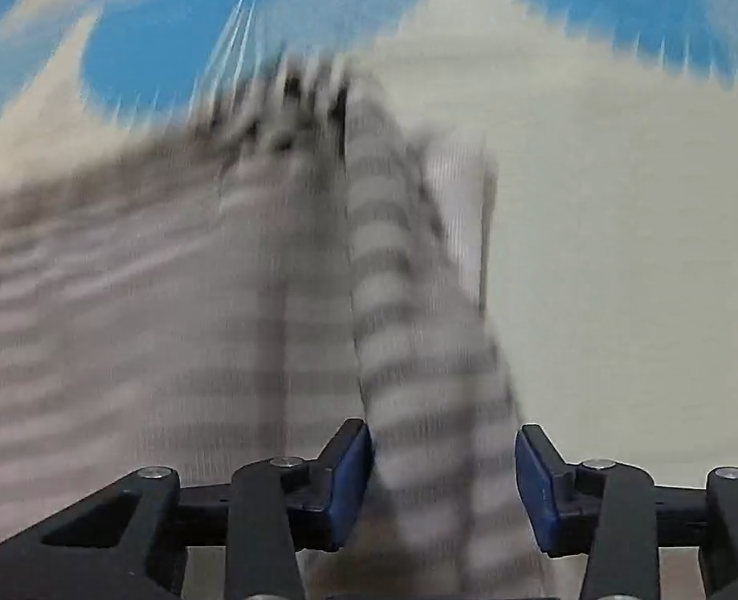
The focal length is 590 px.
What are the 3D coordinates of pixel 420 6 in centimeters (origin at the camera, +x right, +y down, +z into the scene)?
(2.6, -16.9, 31.7)

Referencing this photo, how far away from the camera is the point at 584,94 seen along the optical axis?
264 millimetres

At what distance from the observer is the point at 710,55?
259 millimetres

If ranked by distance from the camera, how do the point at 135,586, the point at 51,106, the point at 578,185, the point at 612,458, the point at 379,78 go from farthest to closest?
the point at 51,106 > the point at 379,78 > the point at 578,185 > the point at 612,458 > the point at 135,586

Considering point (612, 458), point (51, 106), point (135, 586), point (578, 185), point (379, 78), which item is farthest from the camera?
point (51, 106)

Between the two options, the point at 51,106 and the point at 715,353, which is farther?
the point at 51,106

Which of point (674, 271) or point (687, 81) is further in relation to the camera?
point (687, 81)

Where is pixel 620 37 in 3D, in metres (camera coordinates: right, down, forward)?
(0.129, -0.139, 0.276)

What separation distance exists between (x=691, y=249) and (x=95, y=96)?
0.357 m

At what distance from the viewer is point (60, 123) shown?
351mm

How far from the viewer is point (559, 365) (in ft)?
0.693

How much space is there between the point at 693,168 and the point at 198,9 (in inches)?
12.82

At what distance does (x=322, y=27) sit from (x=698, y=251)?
23.9 cm

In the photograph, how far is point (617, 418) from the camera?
19.7 cm

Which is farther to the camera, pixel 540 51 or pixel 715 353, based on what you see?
pixel 540 51

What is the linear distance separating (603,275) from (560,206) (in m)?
0.037

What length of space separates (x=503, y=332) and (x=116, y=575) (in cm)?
18.1

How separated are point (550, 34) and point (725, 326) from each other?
179 mm

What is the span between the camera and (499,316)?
0.740ft

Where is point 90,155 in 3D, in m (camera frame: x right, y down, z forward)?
(-0.167, -0.084, 0.325)

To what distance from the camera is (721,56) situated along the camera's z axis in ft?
0.844

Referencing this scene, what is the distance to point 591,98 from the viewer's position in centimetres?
26.2

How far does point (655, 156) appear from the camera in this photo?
0.788ft
